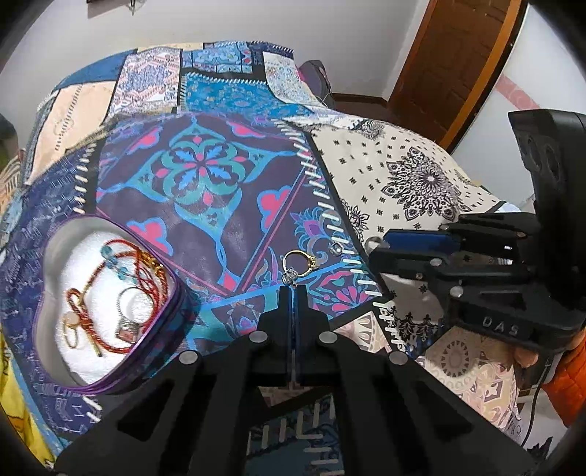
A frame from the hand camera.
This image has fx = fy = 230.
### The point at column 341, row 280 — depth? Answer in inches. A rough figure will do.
About 6 inches.

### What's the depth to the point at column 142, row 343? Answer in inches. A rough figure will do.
About 3 inches.

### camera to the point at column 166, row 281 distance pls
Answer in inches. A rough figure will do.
About 4 inches.

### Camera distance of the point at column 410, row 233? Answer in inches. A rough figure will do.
About 6 inches.

